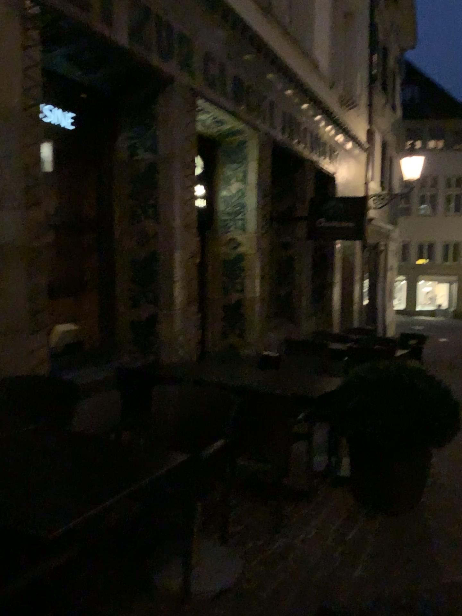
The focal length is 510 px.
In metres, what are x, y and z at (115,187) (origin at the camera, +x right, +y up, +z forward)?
(-0.96, 0.95, 4.29)

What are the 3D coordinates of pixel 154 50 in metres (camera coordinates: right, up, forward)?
(-0.59, 1.94, 3.97)

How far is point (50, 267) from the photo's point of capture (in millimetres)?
4457

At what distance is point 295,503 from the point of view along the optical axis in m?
3.19

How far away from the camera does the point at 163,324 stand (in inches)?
167

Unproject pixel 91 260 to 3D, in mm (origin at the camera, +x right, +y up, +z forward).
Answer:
(-1219, 364, 4516)

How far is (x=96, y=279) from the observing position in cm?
451

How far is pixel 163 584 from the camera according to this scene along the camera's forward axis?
2.18 meters

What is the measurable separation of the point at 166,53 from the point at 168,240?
152cm

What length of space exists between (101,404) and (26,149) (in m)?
1.94

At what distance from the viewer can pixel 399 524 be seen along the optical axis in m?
2.99

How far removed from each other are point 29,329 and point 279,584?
6.20 feet

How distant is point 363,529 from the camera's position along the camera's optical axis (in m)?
2.91

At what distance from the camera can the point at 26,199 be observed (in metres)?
2.87

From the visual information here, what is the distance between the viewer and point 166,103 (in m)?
4.15
